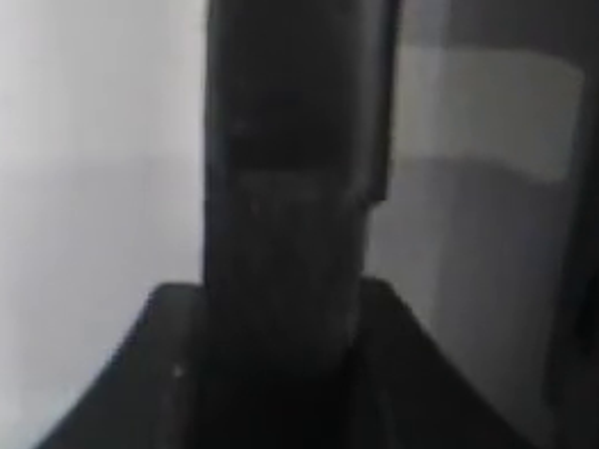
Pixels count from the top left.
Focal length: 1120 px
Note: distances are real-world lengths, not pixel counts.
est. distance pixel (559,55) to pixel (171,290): 1.9 inches
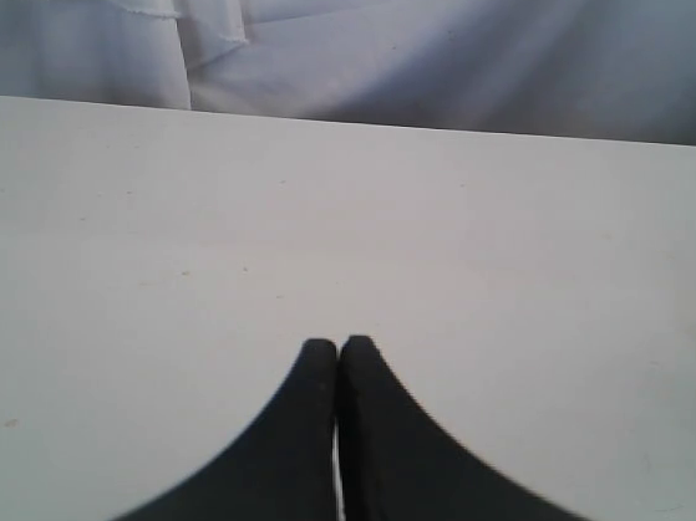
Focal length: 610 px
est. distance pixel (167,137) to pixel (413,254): 12.1 inches
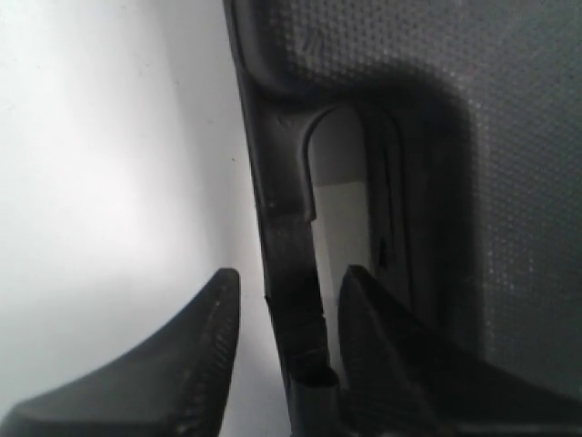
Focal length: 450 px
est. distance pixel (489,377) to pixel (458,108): 2.1 inches
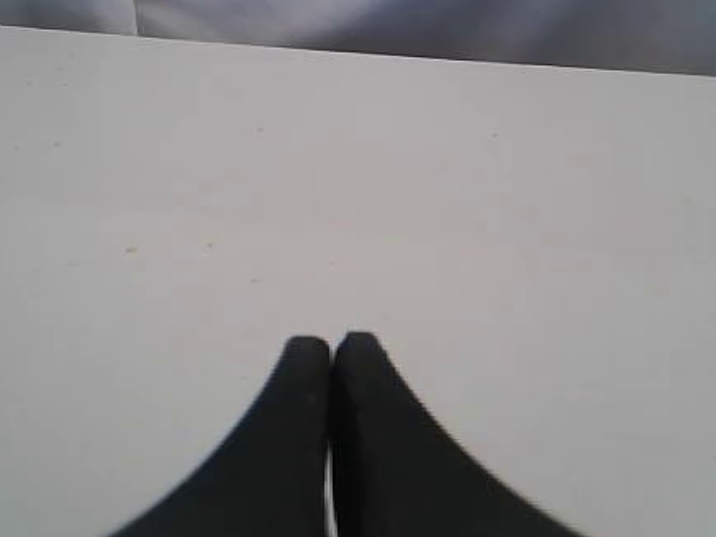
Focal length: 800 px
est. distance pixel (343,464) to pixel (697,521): 10.6 inches
